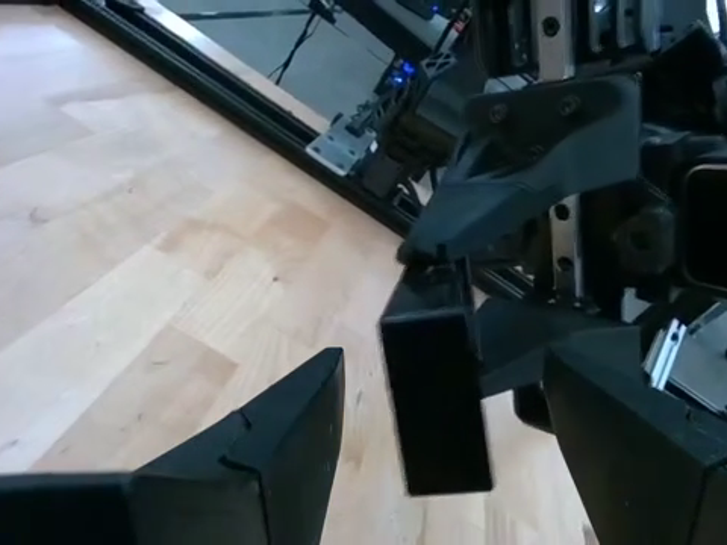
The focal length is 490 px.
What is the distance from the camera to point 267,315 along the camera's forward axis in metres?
0.342

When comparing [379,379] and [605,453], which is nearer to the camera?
[605,453]

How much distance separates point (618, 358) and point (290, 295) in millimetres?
253

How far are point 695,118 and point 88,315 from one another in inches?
12.06

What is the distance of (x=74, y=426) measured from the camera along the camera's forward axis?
0.226 metres

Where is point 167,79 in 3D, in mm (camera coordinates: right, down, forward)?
(-198, -196, 512)

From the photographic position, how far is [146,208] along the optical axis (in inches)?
14.00

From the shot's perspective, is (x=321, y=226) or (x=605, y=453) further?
(x=321, y=226)

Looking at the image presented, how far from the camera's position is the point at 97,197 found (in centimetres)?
33.8

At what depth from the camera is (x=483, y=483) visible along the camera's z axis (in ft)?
0.280

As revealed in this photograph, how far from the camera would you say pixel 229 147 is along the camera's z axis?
480 mm

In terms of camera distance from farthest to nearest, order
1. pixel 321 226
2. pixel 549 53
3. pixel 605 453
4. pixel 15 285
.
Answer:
1. pixel 321 226
2. pixel 15 285
3. pixel 549 53
4. pixel 605 453

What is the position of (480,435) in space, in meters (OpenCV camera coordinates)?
(0.021, 0.028, 0.084)

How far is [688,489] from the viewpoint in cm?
5.8

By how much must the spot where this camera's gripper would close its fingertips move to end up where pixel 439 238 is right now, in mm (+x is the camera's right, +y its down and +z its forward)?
(1, -28, 11)

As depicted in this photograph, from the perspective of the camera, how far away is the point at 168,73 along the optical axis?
51.3 centimetres

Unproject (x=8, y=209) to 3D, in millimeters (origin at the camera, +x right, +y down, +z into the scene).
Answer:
(-202, -36, 293)

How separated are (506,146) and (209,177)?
32.1 cm

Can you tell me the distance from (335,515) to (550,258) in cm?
17.6

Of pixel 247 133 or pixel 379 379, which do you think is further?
pixel 247 133

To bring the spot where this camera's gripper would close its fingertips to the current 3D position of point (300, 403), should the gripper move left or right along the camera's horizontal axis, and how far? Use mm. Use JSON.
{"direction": "left", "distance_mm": 28}

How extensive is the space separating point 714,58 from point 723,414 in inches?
25.04

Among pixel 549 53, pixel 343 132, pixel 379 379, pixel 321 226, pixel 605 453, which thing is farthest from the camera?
pixel 343 132

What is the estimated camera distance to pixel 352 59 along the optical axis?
3860 mm

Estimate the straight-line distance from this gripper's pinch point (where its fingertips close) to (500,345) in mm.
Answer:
48

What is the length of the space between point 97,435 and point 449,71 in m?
0.403

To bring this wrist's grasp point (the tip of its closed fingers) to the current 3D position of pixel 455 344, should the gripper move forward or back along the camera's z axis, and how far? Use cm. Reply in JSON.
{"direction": "back", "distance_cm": 2.6}
